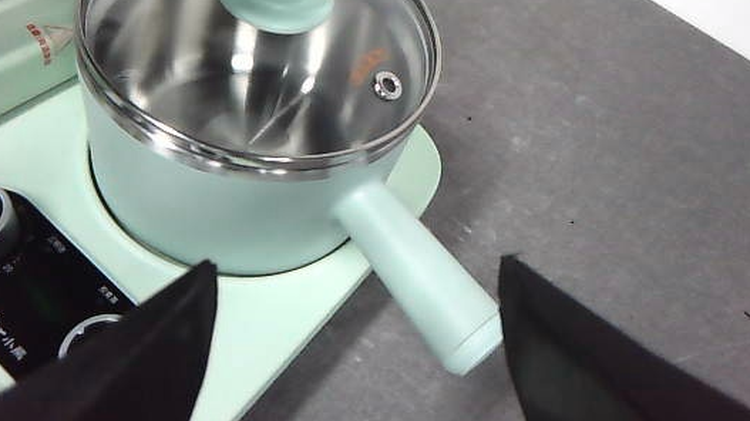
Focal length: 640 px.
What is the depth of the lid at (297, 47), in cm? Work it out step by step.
True span: about 15.2 cm
Endpoints: (94, 91), (429, 20)
Span in the image = sqrt((429 - 94)^2 + (91 - 20)^2) = 342 px
Distance from the camera = focal length * true span / span in the image = 640 * 15.2 / 342 = 28.4 cm
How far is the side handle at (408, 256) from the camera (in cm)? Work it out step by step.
True span: about 8.1 cm
Endpoints: (356, 189), (486, 355)
Span in the image = sqrt((486 - 356)^2 + (355 - 189)^2) = 211 px
Distance from the camera = focal length * true span / span in the image = 640 * 8.1 / 211 = 24.6 cm
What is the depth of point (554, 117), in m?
0.509
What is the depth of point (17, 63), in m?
0.312
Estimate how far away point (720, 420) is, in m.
0.070
